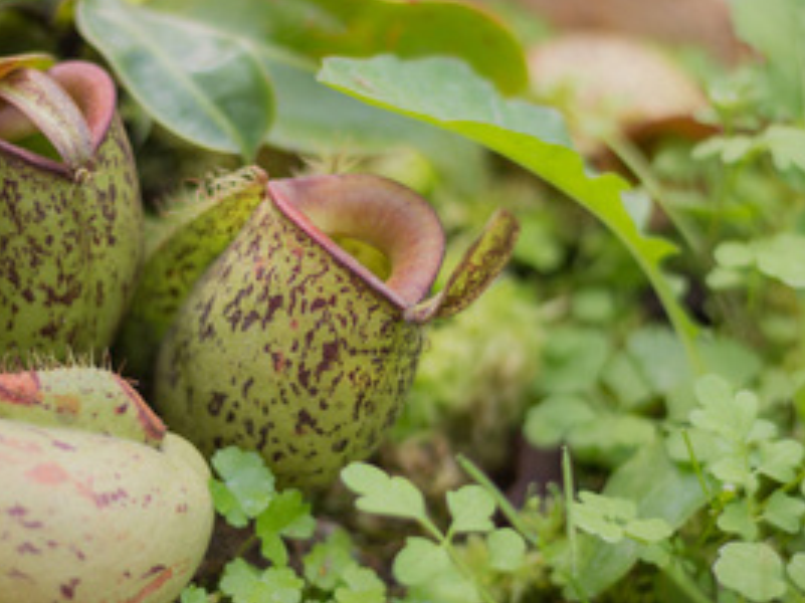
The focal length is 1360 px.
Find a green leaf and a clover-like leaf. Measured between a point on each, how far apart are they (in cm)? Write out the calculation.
Green leaf: at (508, 140), depth ≈ 26.6 cm
Clover-like leaf: at (384, 492), depth ≈ 24.1 cm
Difference across the image ≈ 7.0 cm
Depth difference = 26.6 − 24.1 = 2.5 cm
Distance = √(difference across the image² + depth difference²) = √(7.0² + 2.5²) = 7.4 cm
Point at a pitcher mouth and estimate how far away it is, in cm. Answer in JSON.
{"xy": [369, 230], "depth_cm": 26.0}
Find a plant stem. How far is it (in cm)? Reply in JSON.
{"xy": [574, 553], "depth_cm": 25.2}
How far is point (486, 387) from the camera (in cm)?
32.2
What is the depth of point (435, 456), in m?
0.307
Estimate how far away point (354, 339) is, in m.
0.247
